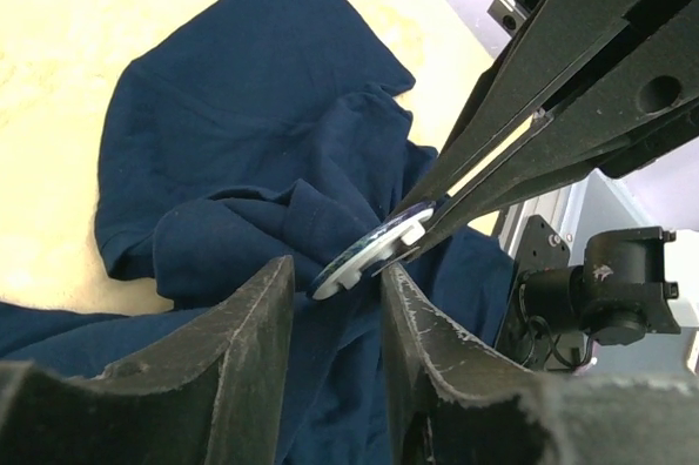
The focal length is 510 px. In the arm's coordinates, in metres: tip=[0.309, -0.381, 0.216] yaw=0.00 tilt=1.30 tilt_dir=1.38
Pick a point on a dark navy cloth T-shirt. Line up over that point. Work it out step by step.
Dark navy cloth T-shirt: at (260, 160)
Where the gripper would land: (336, 268)
Error right in the picture ≈ 0.053 m (measured parallel to the ground, though from here the point appears left of the landing spot)
Error up in the picture ≈ 0.128 m
Picture right, in the arm's axes = (cos(yaw), sin(yaw)) = (cos(0.00), sin(0.00)) = (1.000, 0.000)
Picture up, in the arm's axes = (-sin(yaw), cos(yaw)) = (0.000, 1.000)
Move = error right × picture right + error up × picture up = 0.053 × (1.000, 0.000) + 0.128 × (0.000, 1.000) = (0.053, 0.128) m
New position = tip + move = (0.309, -0.381) + (0.053, 0.128) = (0.362, -0.253) m
Length of the move = √(0.053² + 0.128²) = 0.139 m
Already lined up (within 0.02 m)? 0.139 ≥ 0.02, so no
